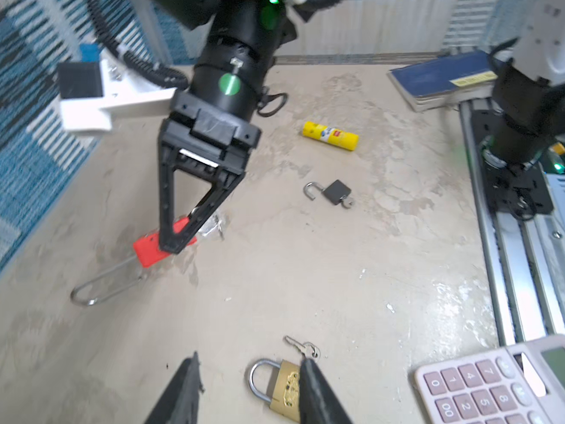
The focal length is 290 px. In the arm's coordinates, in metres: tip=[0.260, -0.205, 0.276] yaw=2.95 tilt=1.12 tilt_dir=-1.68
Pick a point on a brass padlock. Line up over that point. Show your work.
Brass padlock: pixel (284, 401)
Going straight down, the gripper lands at: (290, 421)
Gap right in the picture: about -0.004 m
Gap up in the picture: about 0.016 m
Picture right, in the arm's axes = (cos(yaw), sin(yaw)) = (cos(2.95), sin(2.95)) = (-0.982, 0.190)
Picture up, in the arm's axes = (-sin(yaw), cos(yaw)) = (-0.190, -0.982)
Move = gap right * picture right + gap up * picture up = -0.004 * (-0.982, 0.190) + 0.016 * (-0.190, -0.982) = (0.001, -0.016) m
Target = tip + move = (0.260, -0.205) + (0.001, -0.016) = (0.261, -0.221) m
Distance to move = sqrt(0.001^2 + (-0.016)^2) = 0.016 m
Lined up before the move (within 0.02 m)? 0.016 < 0.02, so yes
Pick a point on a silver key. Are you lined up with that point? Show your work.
Silver key: pixel (304, 349)
Going straight down, the gripper lands at: (290, 421)
Gap right in the picture: about 0.022 m
Gap up in the picture: about 0.064 m
Picture right, in the arm's axes = (cos(yaw), sin(yaw)) = (cos(2.95), sin(2.95)) = (-0.982, 0.190)
Picture up, in the arm's axes = (-sin(yaw), cos(yaw)) = (-0.190, -0.982)
Move = gap right * picture right + gap up * picture up = 0.022 * (-0.982, 0.190) + 0.064 * (-0.190, -0.982) = (-0.034, -0.059) m
Target = tip + move = (0.260, -0.205) + (-0.034, -0.059) = (0.226, -0.264) m
Distance to move = sqrt((-0.034)^2 + (-0.059)^2) = 0.068 m
Lined up (within 0.02 m)? 0.068 >= 0.02, so no
